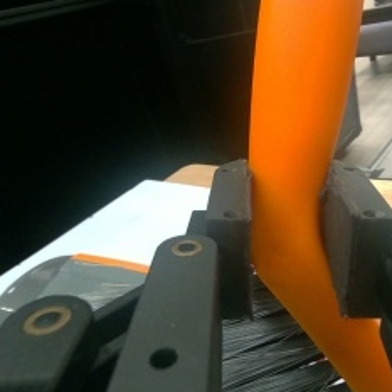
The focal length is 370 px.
What is the depth value of the point at x=332, y=233? A rough figure will do.
Answer:
Around 89 millimetres
So how far away from us is the brush handle at x=296, y=152 in this picture? A rough figure will do.
Answer:
Around 90 millimetres
Between the point at x=71, y=303 and the point at x=126, y=233, which is further from where the shot was taken?
Answer:
The point at x=126, y=233
